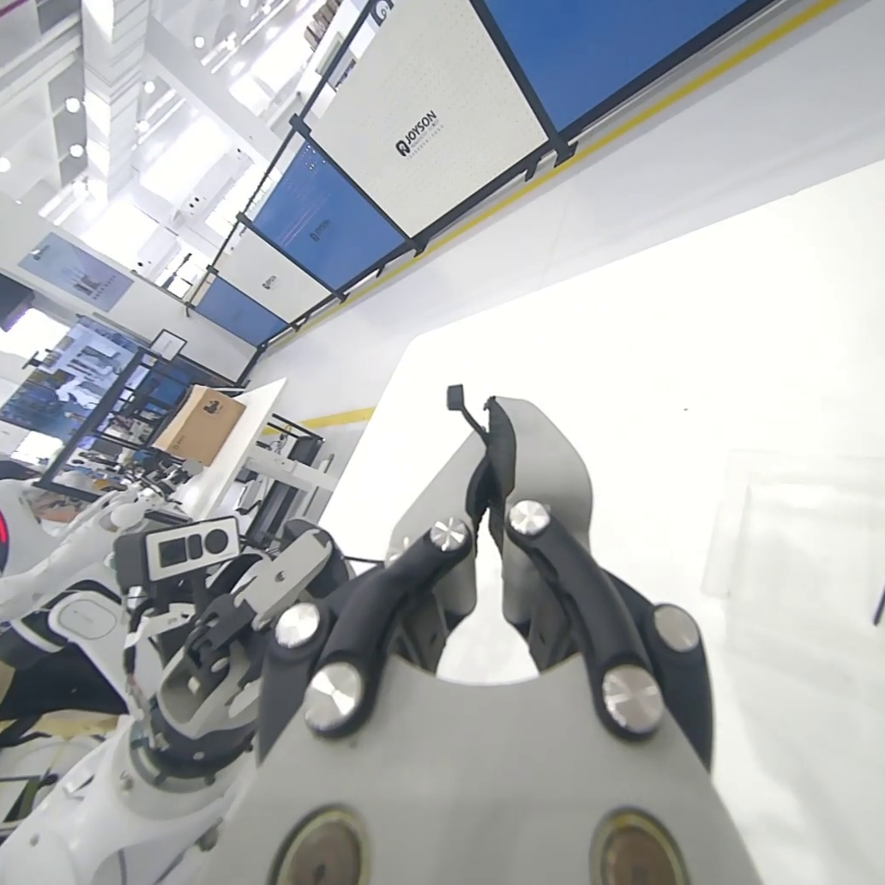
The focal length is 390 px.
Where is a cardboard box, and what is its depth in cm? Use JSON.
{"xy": [203, 423], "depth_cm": 150.0}
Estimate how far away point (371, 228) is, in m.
2.981
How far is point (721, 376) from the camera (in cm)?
31.4
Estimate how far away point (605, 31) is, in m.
1.694
